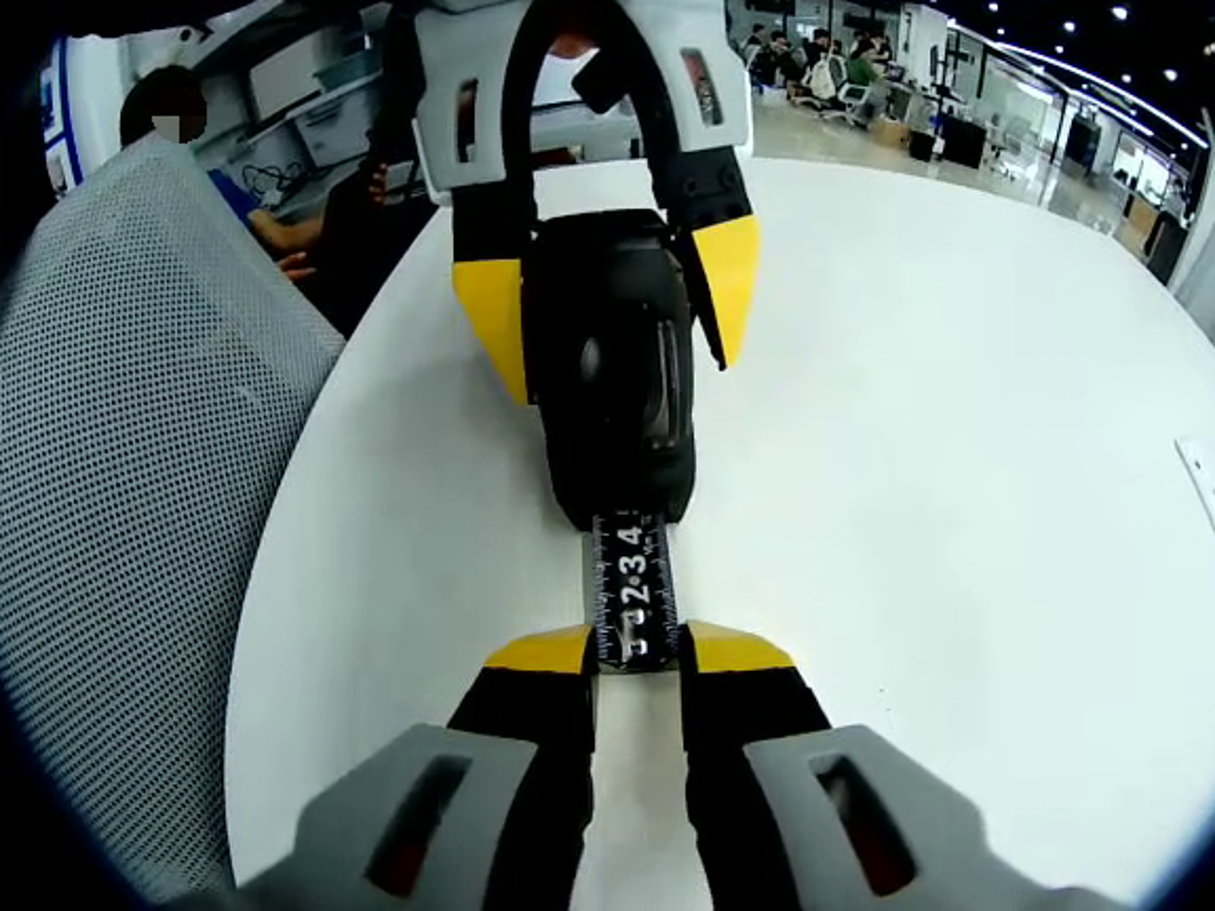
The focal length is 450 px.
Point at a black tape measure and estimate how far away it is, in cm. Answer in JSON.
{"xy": [635, 593], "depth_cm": 11.9}
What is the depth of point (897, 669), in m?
0.106
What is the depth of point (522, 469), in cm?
17.0
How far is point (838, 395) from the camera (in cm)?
18.4
